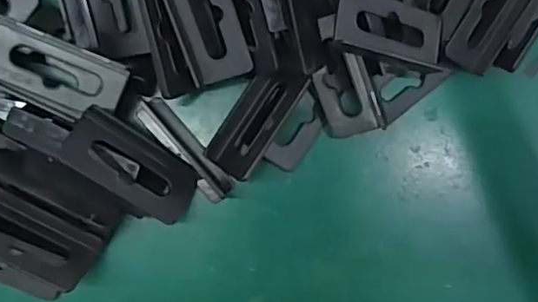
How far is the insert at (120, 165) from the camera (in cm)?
20.6
